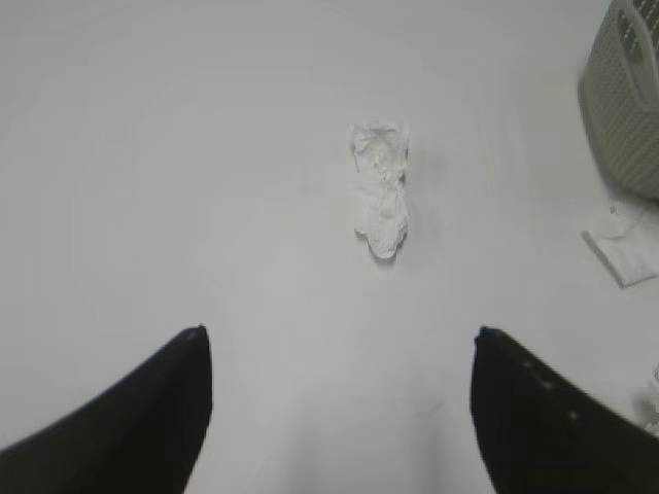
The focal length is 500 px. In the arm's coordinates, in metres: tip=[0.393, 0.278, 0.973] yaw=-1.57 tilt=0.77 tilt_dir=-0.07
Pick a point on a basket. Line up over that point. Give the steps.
Basket: at (619, 92)
Spot straight below the gripper: (311, 420)
Offset right in the image ≈ 0.200 m
Offset up in the image ≈ 0.210 m
Image right, in the arm's axes = (cos(yaw), sin(yaw)) = (cos(-1.57), sin(-1.57)) = (0.001, -1.000)
Image up, in the arm's axes = (-sin(yaw), cos(yaw)) = (1.000, 0.001)
Move = offset right · image right + offset up · image up = 0.200 · (0.001, -1.000) + 0.210 · (1.000, 0.001) = (0.210, -0.200) m
Target = tip + move = (0.393, 0.278) + (0.210, -0.200) = (0.603, 0.078) m
Length of the move = √(0.210² + (-0.200)²) = 0.290 m
Lined up before the move (within 0.02 m)? 0.290 ≥ 0.02, so no
